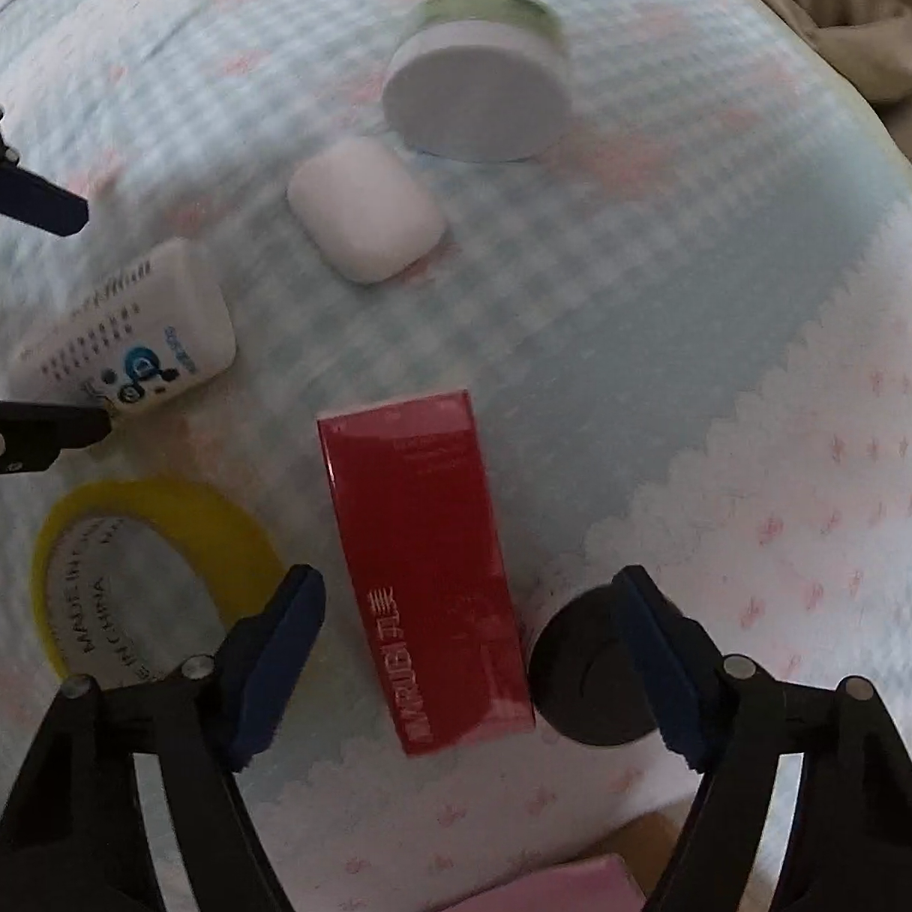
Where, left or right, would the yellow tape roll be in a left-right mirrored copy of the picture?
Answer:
right
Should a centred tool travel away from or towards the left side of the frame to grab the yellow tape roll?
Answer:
towards
